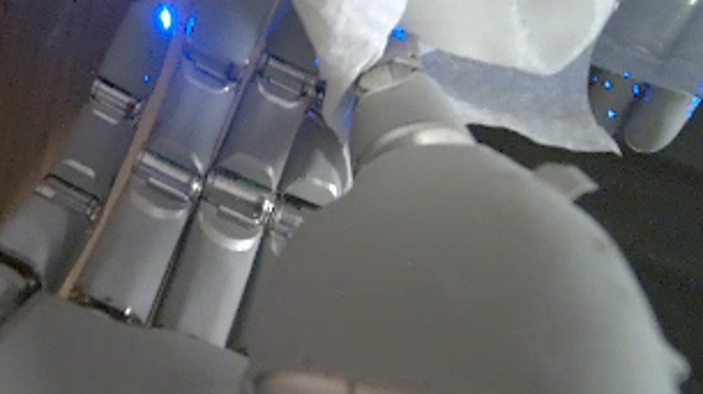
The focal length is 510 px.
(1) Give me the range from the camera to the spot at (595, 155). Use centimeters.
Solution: Around 63.3 centimeters.
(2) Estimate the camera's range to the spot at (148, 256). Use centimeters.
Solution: Around 9.7 centimeters.
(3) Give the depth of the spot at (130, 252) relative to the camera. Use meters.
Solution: Around 0.095 meters.
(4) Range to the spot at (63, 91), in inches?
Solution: Around 6.2 inches.
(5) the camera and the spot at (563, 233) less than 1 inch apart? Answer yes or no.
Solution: No.
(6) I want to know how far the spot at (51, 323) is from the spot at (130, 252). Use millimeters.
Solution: Around 32 millimeters.
